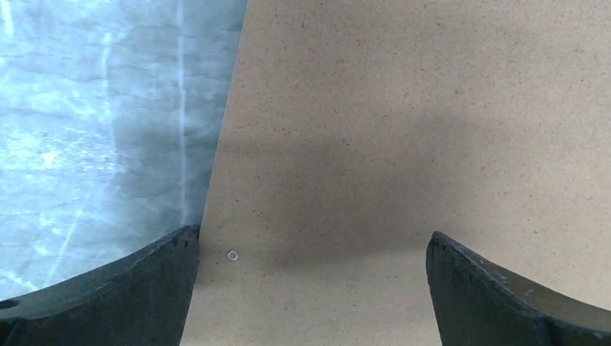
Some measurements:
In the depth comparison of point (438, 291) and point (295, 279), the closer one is point (438, 291).
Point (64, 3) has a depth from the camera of 12 centimetres.
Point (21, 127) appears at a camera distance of 13 centimetres.
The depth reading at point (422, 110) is 15 centimetres.
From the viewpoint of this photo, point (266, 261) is 16 centimetres away.
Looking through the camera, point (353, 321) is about 17 centimetres away.
